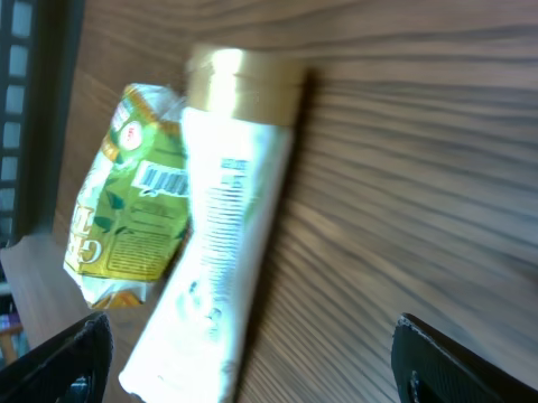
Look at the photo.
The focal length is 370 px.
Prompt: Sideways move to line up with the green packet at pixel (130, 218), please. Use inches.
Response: Roughly 2.8 in to the left for the green packet at pixel (130, 218).

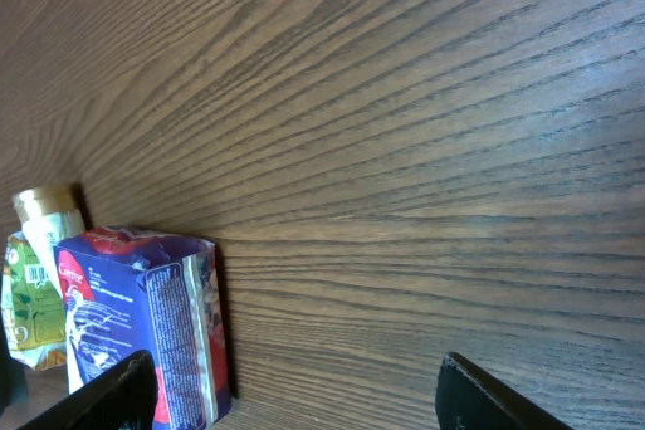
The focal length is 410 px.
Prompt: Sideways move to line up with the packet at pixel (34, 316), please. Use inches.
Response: Roughly 10.0 in to the left for the packet at pixel (34, 316).

